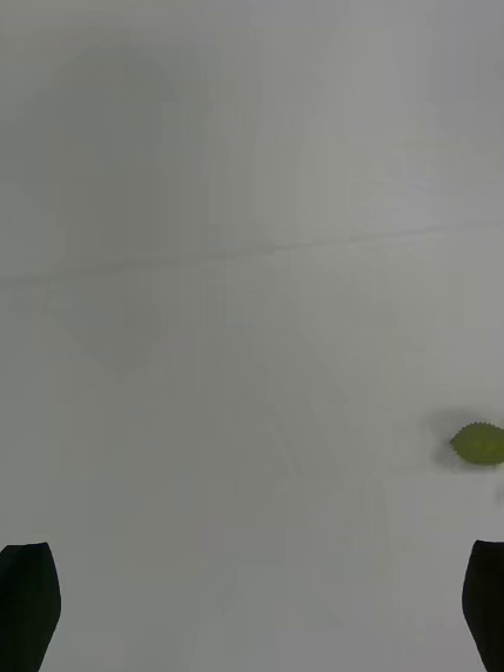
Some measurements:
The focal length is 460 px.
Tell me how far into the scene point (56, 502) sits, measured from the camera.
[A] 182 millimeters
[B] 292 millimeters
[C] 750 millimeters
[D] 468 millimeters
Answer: B
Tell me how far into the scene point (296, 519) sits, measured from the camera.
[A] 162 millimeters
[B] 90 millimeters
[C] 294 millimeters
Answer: C
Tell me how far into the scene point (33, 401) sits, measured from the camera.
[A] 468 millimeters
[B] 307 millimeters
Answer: B
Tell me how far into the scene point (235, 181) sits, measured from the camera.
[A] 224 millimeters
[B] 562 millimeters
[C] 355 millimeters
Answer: C
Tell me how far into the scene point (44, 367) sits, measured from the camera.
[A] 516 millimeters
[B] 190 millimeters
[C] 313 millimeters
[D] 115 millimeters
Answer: C
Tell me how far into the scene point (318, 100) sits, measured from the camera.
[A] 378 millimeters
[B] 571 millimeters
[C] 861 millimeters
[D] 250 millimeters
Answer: A
